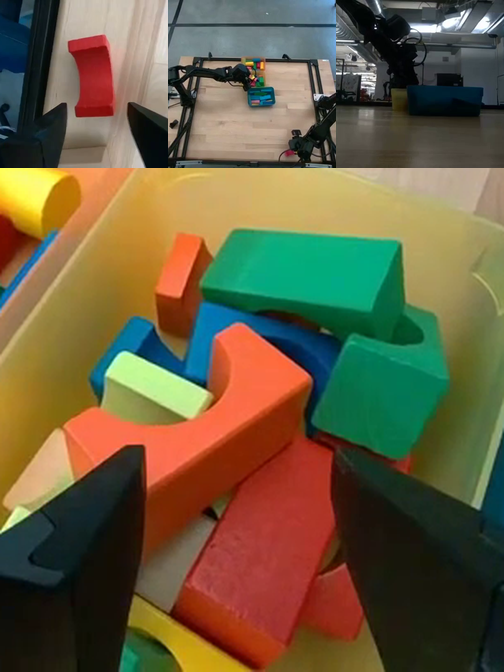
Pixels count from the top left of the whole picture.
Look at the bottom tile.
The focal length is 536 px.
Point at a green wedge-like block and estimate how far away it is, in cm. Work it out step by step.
Location: (305, 277)
Opposite edges: (205, 275), (403, 291)
Size in pixels = √((403 − 205)² + (291 − 275)²) = 199 px
Real size ≈ 6.4 cm
Distance from the camera = focal length × real size ÷ size in pixels = 536 × 6.4 ÷ 199 = 17.2 cm
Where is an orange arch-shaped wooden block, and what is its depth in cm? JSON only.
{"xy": [198, 434], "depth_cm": 13.1}
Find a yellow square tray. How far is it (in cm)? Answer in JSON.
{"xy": [503, 286], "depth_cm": 16.2}
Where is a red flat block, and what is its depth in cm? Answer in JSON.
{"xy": [264, 549], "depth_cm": 14.5}
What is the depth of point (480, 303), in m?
0.171
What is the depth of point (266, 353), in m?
0.147
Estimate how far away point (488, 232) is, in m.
0.159
